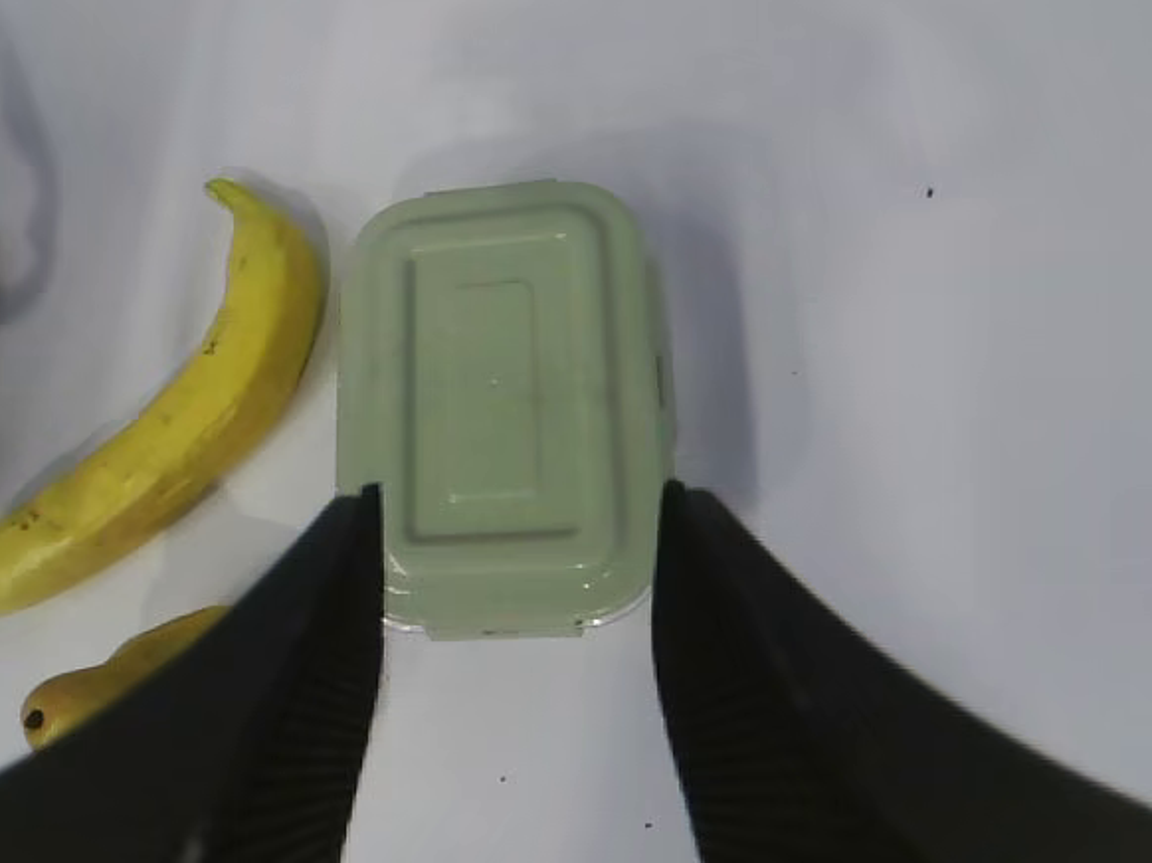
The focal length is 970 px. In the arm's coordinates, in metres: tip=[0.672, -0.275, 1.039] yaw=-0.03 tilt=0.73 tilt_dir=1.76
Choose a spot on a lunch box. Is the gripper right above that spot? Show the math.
Lunch box: at (495, 400)
Spot straight below the gripper: (621, 600)
Error right in the picture ≈ -0.036 m
Error up in the picture ≈ 0.061 m
Picture right, in the arm's axes = (cos(yaw), sin(yaw)) = (cos(-0.03), sin(-0.03)) = (1.000, -0.030)
Picture up, in the arm's axes = (-sin(yaw), cos(yaw)) = (0.030, 1.000)
Move = error right · picture right + error up · picture up = -0.036 · (1.000, -0.030) + 0.061 · (0.030, 1.000) = (-0.034, 0.062) m
Target = tip + move = (0.672, -0.275) + (-0.034, 0.062) = (0.638, -0.213) m
Length of the move = √((-0.034)² + 0.062²) = 0.071 m
Lined up (within 0.02 m)? 0.071 ≥ 0.02, so no
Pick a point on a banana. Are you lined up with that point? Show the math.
Banana: at (163, 448)
Spot straight below the gripper: (621, 600)
Error right in the picture ≈ -0.162 m
Error up in the picture ≈ 0.056 m
Picture right, in the arm's axes = (cos(yaw), sin(yaw)) = (cos(-0.03), sin(-0.03)) = (1.000, -0.030)
Picture up, in the arm's axes = (-sin(yaw), cos(yaw)) = (0.030, 1.000)
Move = error right · picture right + error up · picture up = -0.162 · (1.000, -0.030) + 0.056 · (0.030, 1.000) = (-0.160, 0.061) m
Target = tip + move = (0.672, -0.275) + (-0.160, 0.061) = (0.512, -0.214) m
Length of the move = √((-0.160)² + 0.061²) = 0.171 m
Lined up (within 0.02 m)? 0.171 ≥ 0.02, so no
